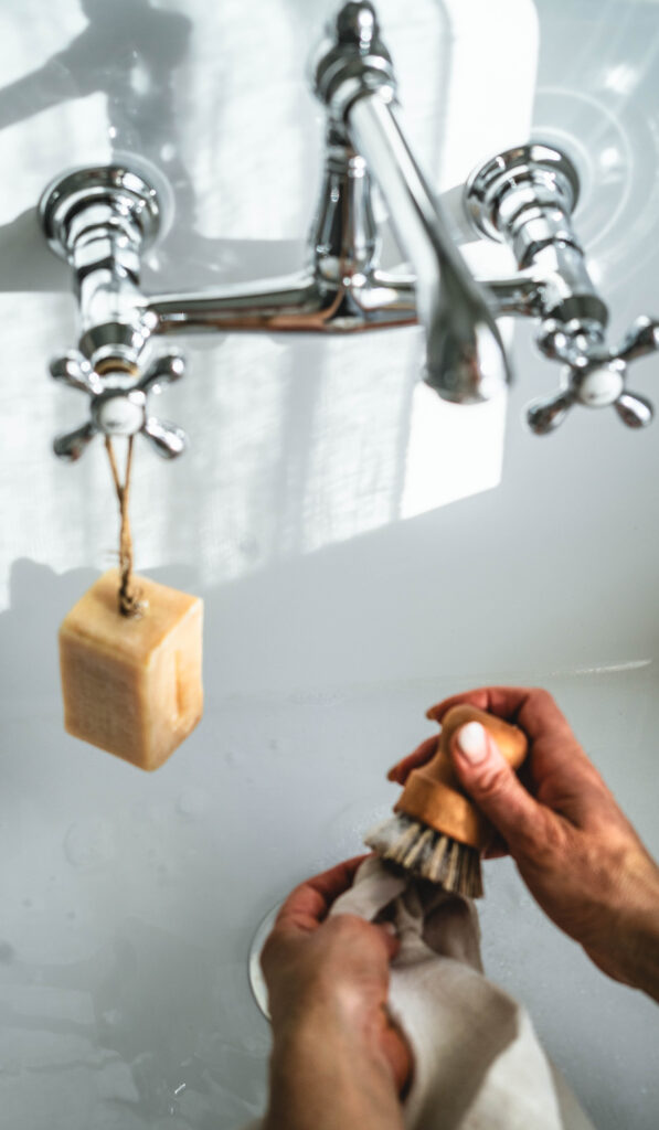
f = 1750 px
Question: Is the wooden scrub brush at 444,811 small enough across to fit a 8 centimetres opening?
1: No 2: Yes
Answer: 2

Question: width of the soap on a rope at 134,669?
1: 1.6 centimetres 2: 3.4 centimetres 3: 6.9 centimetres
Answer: 3

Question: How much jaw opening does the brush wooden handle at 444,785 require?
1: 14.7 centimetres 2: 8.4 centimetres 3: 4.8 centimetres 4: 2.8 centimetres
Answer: 3

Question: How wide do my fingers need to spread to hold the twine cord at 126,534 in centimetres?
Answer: 0.6 centimetres

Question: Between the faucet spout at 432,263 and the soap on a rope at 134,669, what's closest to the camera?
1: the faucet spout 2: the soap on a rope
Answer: 1

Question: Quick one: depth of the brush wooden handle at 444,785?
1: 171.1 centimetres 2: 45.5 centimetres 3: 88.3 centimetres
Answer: 3

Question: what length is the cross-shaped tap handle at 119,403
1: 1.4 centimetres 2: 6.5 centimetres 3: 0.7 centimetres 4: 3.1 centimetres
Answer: 2

